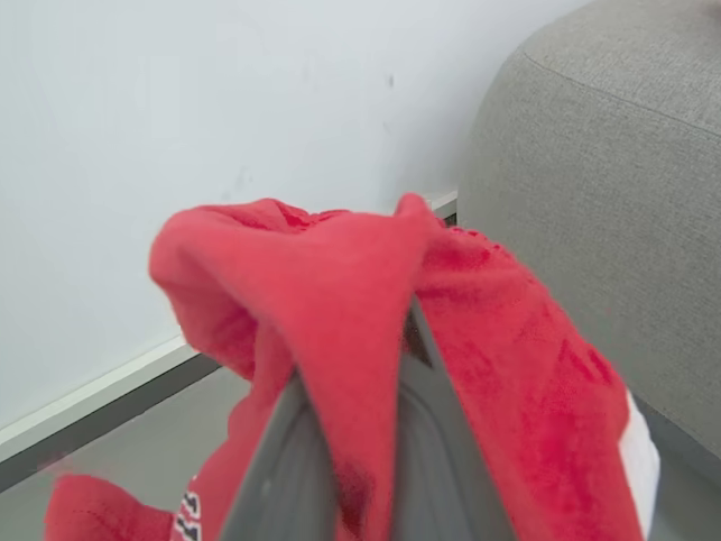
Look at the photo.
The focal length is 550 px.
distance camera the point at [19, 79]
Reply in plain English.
I'd say 35.3 cm.

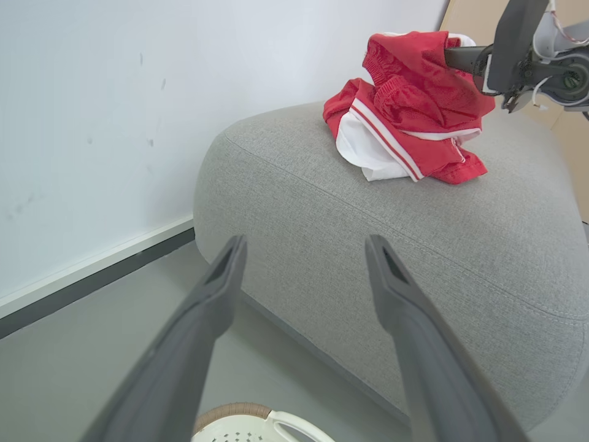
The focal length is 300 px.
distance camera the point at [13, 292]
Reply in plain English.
I'd say 42.4 cm.

